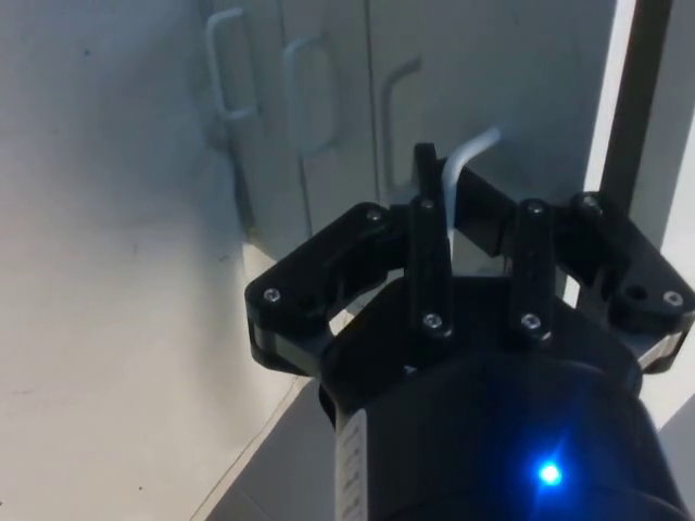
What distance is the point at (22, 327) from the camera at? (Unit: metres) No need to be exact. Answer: Depth: 0.47 m.
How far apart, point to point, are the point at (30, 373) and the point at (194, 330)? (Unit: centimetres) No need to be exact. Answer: It's about 13 cm.
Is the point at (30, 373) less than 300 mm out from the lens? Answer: No.
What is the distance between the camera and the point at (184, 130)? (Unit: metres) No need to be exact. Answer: The camera is 0.49 m from the point at (184, 130).
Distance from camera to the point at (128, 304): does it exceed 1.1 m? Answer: No.
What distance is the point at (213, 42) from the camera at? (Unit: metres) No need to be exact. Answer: The depth is 0.46 m.
